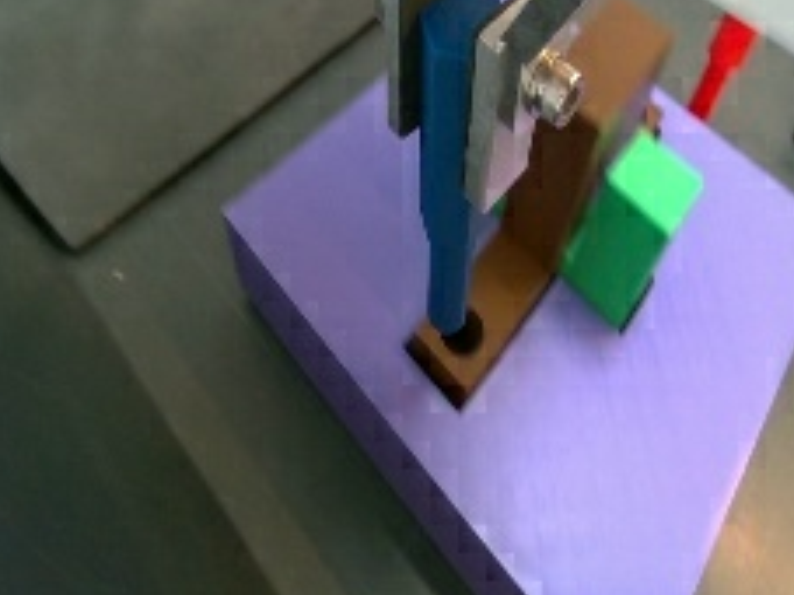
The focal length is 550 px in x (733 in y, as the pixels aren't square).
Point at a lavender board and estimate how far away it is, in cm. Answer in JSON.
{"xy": [585, 491], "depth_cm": 21.7}
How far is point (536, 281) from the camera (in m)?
0.248
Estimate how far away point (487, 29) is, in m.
0.115
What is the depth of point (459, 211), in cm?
15.8
